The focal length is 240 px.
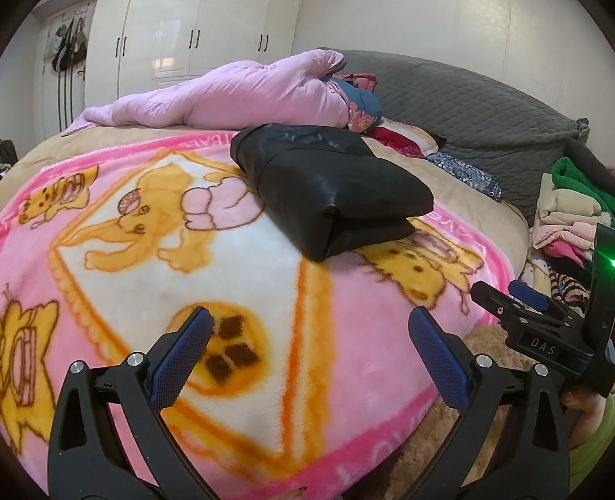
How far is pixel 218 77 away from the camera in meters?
0.687

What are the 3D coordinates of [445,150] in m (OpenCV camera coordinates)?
(0.754, -0.540, 1.078)

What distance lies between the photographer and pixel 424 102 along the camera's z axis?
110.7 cm

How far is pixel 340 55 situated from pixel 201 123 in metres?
0.832

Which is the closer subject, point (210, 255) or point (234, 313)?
point (234, 313)

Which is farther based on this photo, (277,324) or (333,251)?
(333,251)

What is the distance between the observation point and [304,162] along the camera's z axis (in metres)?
0.301

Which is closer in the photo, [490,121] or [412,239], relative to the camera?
[412,239]

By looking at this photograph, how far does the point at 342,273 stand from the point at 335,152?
0.202 metres

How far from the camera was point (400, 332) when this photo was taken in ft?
0.710

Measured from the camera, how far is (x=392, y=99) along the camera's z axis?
1270 mm

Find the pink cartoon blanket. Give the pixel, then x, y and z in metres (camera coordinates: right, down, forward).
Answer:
[239, 307], at (-0.064, 0.054, 0.215)

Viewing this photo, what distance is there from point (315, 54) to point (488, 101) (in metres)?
0.930

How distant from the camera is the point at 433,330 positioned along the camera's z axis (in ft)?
0.291

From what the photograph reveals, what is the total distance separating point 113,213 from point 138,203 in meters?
0.049

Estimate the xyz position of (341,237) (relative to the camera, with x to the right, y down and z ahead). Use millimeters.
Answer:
(41, -16, 290)

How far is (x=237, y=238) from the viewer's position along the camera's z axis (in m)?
0.302

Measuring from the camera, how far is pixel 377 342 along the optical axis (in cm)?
20.5
